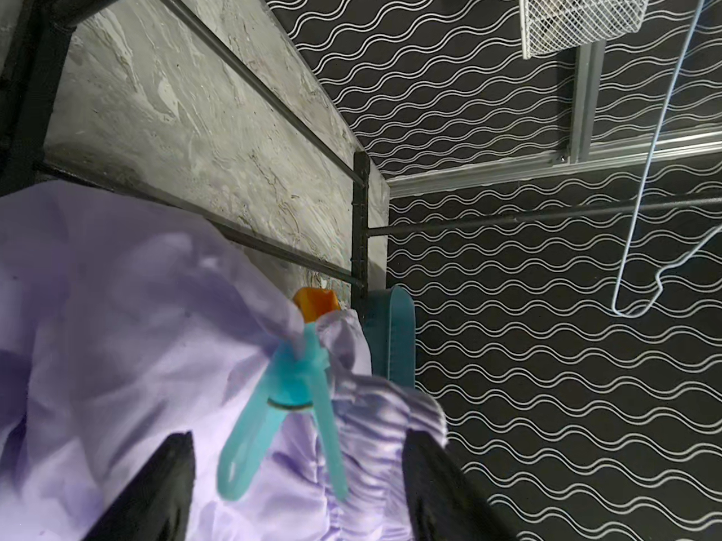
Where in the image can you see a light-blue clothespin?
(285, 407)

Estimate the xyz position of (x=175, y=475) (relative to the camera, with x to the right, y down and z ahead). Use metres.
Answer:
(-0.043, 0.044, 0.084)

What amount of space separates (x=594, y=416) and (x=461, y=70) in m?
0.601

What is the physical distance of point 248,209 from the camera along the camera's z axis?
44.4cm

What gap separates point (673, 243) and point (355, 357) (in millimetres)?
708

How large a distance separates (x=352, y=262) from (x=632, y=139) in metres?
0.598

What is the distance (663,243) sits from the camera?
2.539ft

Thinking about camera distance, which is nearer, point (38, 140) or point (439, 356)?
point (38, 140)

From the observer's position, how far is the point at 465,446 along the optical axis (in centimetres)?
79.8

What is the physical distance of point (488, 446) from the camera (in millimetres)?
783

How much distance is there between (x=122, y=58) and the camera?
288 millimetres

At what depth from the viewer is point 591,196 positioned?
0.847m

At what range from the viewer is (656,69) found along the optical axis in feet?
2.168

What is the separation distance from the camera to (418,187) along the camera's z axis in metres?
0.994

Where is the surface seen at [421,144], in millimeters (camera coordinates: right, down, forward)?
(129, -267, 860)

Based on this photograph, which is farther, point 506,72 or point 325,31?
point 506,72

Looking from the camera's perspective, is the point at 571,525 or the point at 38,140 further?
the point at 571,525

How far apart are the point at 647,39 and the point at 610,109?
0.147 meters
